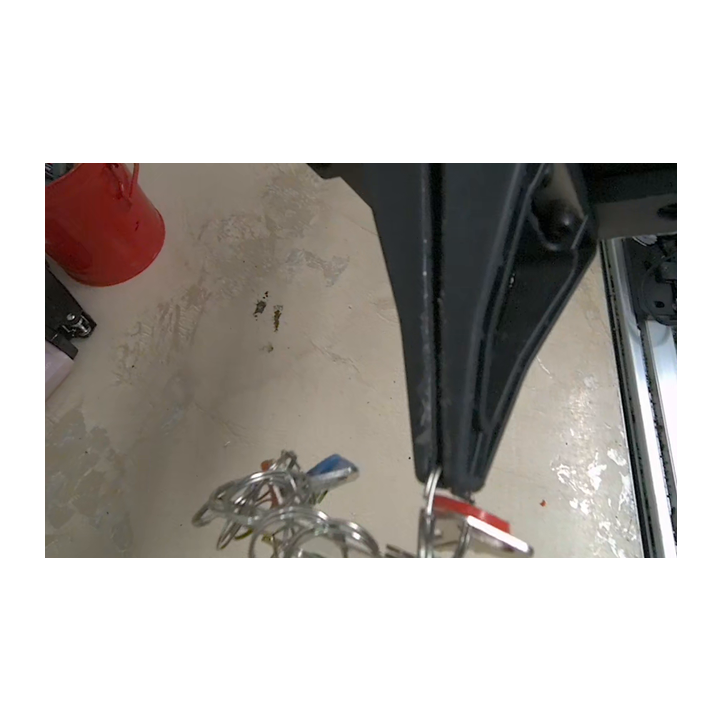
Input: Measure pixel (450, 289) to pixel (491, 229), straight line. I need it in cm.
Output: 1.5 centimeters.
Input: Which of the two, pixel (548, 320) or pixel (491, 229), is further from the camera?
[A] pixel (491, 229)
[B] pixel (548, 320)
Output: B
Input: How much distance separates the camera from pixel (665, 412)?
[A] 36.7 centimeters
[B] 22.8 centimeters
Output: A
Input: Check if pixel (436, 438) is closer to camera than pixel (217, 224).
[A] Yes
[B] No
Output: A
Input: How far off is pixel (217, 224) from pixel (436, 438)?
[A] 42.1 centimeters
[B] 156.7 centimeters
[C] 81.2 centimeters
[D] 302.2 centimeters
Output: A
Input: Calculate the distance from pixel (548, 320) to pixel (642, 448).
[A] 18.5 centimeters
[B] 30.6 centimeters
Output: B
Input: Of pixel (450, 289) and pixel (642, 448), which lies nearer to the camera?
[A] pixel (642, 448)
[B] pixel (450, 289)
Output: B
